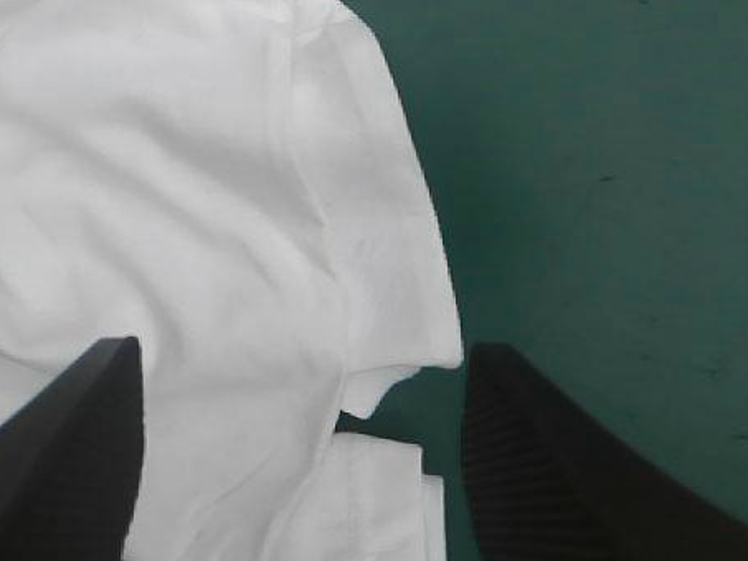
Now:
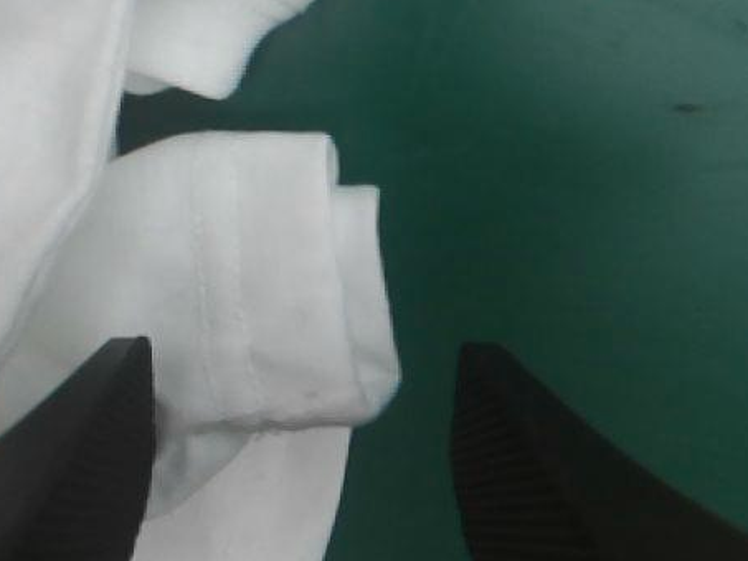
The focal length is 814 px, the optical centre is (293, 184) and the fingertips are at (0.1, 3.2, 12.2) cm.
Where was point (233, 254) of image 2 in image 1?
[370, 504]
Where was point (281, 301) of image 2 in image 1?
[393, 531]
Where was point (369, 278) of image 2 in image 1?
[438, 530]
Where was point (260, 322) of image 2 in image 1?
[382, 542]
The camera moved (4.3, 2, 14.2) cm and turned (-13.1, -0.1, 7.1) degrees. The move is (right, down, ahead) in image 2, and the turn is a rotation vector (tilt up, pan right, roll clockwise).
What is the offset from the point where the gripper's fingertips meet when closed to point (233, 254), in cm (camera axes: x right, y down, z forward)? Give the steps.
Match in image 1: (370, 504)
Lens distortion: small
Corrected for the turn = (370, 504) rotated by (13.1, 0.1, -7.1) degrees = (393, 293)
Parallax in x = 393 - 233 = 160 px
Pixels from centre = 393 - 293 = 100 px
Depth = (focal length × move right - pixels from centre × move ahead) / parallax = (814 × 4.3 - 100 × 14.2) / 160 = (3500.2 - 1420) / 160 = 2080.2 / 160 = 13.0 cm
Right of the camera = (x - centre x) × depth / focal length = (233 - 293) × 13.0 / 814 = -1.0 cm
Down from the camera = (y - centre y) × depth / focal length = (254 - 184) × 13.0 / 814 = 1.1 cm
Offset = (right, down, depth) - fingertips = (-1.0, 1.1, 13.0) - (0.1, 3.2, 12.2) = (-1.1, -2.1, 0.8) cm
Would closing now pinch that exact spot? maybe
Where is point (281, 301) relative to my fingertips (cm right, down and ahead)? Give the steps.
Match in image 1: (393, 531)
Lens distortion: small
Corrected for the turn = (393, 531) rotated by (13.1, 0.1, -7.1) degrees = (416, 314)
Parallax in x = 416 - 281 = 135 px
Pixels from centre = 416 - 293 = 123 px
Depth = (focal length × move right - pixels from centre × move ahead) / parallax = (814 × 4.3 - 123 × 14.2) / 135 = (3500.2 - 1746.6) / 135 = 1753.6 / 135 = 13.0 cm
Right of the camera = (x - centre x) × depth / focal length = (281 - 293) × 13.0 / 814 = -0.2 cm
Down from the camera = (y - centre y) × depth / focal length = (301 - 184) × 13.0 / 814 = 1.9 cm
Offset = (right, down, depth) - fingertips = (-0.2, 1.9, 13.0) - (0.1, 3.2, 12.2) = (-0.3, -1.3, 0.8) cm
Would closing now pinch that exact spot? maybe
